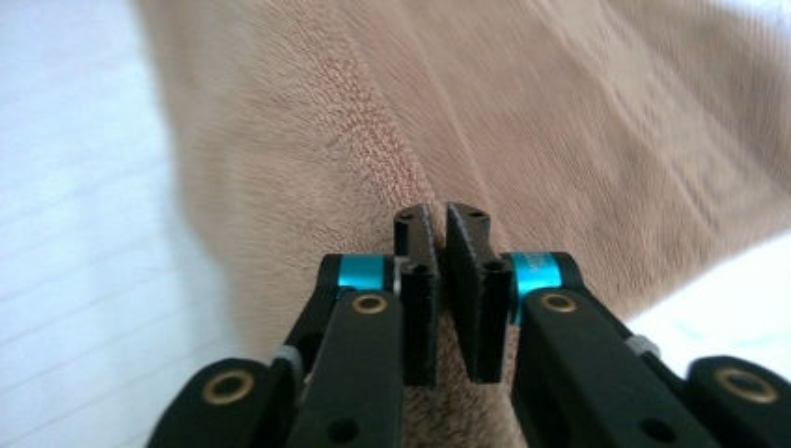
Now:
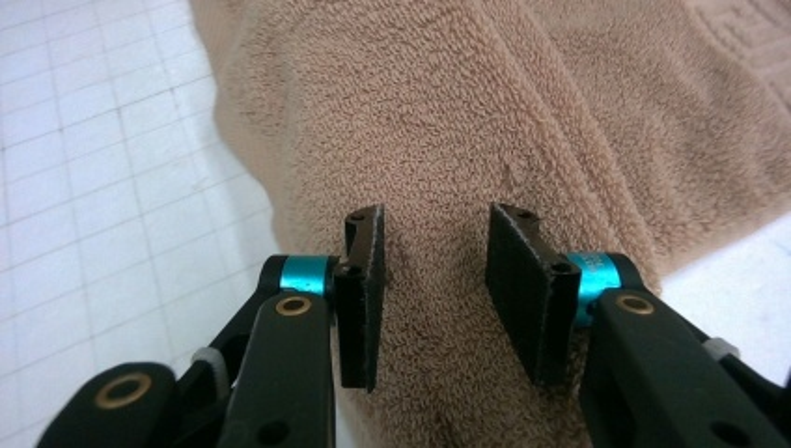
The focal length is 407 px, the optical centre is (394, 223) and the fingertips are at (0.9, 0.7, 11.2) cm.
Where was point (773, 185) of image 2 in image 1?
[667, 267]
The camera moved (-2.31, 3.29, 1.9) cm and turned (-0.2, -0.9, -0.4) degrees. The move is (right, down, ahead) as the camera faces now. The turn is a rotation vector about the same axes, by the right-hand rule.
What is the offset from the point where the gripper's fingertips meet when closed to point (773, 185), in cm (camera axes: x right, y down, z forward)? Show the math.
Match in image 1: (667, 267)
Lens distortion: small
Without the rotation = (667, 267) rotated by (0.2, 0.9, 0.4) degrees = (676, 268)
Parallax in x = 676 - 773 = -97 px
Pixels from centre = 676 - 394 = 282 px
Depth = (focal length × move right - pixels from centre × move ahead) / parallax = (407 × (-2.31) - 282 × 1.9) / (-97) = (-940.17 - 535.8) / (-97) = -1475.97 / (-97) = 15.2 cm
Right of the camera ≈ 14.3 cm
Down from the camera ≈ -1.4 cm
From the fingertips = (right, down, depth) - fingertips = (14.3, -1.4, 15.2) - (0.9, 0.7, 11.2) = (13.4, -2.1, 4.0) cm
Would the fingertips close on that exact spot? no
